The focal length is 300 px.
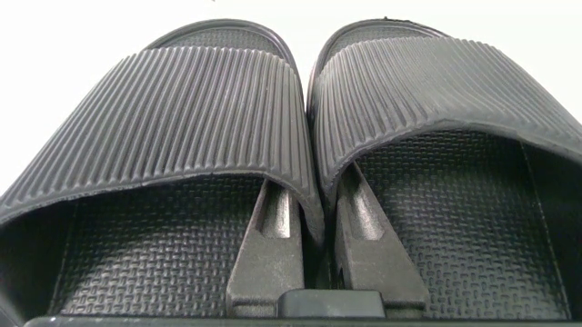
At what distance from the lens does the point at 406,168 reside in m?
0.10

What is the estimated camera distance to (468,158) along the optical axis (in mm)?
110

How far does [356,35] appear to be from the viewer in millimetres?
145

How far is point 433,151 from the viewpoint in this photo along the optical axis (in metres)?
0.11

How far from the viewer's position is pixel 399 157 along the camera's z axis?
0.10 meters

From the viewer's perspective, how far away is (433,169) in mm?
105

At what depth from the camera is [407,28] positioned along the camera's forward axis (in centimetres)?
14.4

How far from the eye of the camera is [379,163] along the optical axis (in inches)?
4.02
